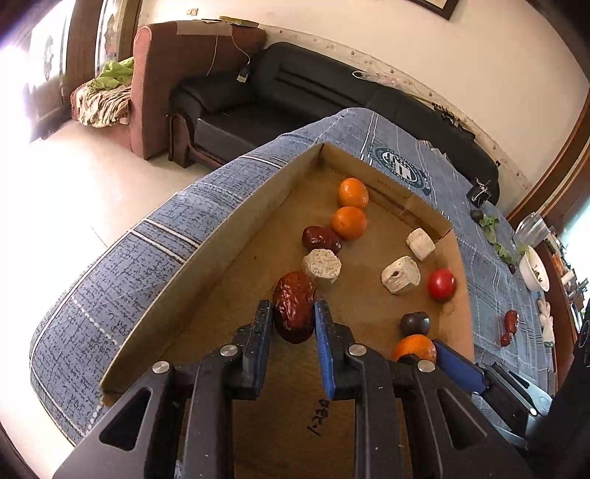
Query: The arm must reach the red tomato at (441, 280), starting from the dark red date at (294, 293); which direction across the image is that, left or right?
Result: Right.
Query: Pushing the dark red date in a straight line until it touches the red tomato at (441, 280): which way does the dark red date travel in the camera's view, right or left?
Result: Right.
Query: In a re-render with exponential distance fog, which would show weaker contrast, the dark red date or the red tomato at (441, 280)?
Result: The red tomato.
